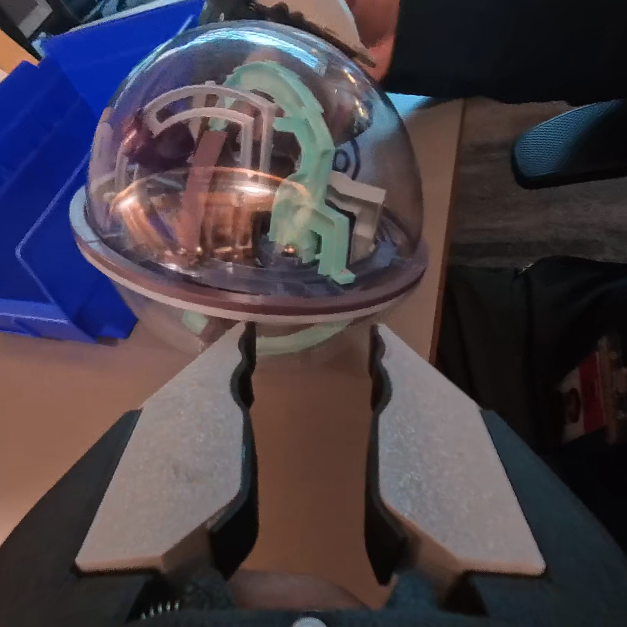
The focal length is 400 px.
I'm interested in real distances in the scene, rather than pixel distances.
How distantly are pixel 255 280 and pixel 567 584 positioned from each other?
10.7 centimetres

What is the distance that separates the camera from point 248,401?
112mm

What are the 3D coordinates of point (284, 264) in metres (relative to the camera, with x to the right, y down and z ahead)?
(-0.009, -0.014, 0.135)

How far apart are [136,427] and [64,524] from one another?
24 millimetres

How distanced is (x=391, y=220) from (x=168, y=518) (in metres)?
0.130

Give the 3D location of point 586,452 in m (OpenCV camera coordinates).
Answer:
(0.201, 0.104, 0.285)

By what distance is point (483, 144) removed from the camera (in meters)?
1.465

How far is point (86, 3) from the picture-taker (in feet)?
8.396

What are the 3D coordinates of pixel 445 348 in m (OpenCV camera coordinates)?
(0.138, 0.041, 0.421)

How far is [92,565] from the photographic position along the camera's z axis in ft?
0.189

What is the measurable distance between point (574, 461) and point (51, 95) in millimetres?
601

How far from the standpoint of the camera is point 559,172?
376 mm

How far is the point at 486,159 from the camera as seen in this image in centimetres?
142.4

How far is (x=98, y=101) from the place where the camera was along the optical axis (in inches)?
18.99

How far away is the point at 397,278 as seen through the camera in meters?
0.149

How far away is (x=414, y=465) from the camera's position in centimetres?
7.5
